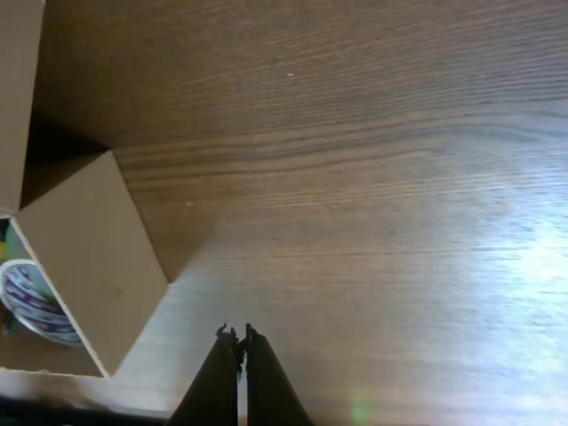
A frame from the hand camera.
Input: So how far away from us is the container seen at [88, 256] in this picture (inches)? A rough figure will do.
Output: 10 inches
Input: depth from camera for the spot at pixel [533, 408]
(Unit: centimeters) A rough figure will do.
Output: 34 centimeters
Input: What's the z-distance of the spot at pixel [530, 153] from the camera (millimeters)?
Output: 235 millimeters
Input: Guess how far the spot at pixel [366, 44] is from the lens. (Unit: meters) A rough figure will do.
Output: 0.22 meters
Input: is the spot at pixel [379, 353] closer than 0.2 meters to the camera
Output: nope
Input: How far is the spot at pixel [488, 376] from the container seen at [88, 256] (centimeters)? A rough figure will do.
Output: 33 centimeters
